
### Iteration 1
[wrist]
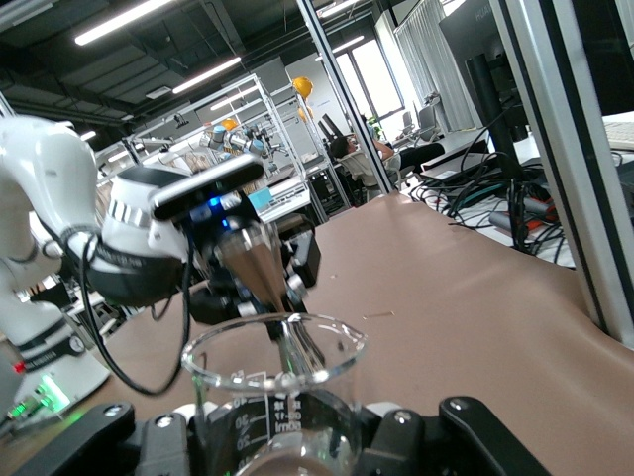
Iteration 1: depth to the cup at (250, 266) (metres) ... 0.30

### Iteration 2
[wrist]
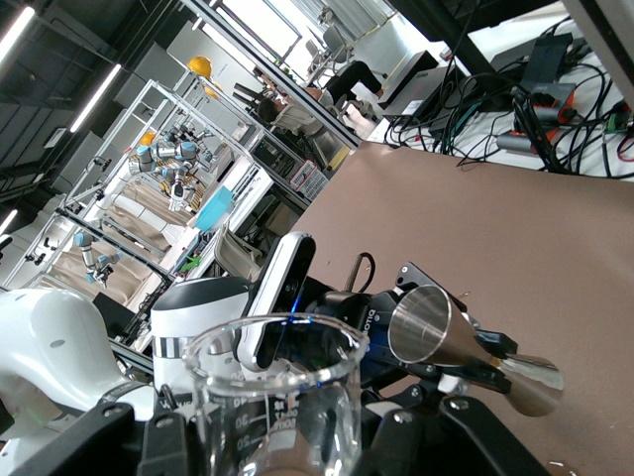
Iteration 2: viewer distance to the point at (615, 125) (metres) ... 0.56
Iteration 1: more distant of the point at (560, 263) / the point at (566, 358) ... point at (560, 263)
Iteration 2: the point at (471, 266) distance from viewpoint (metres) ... 0.63
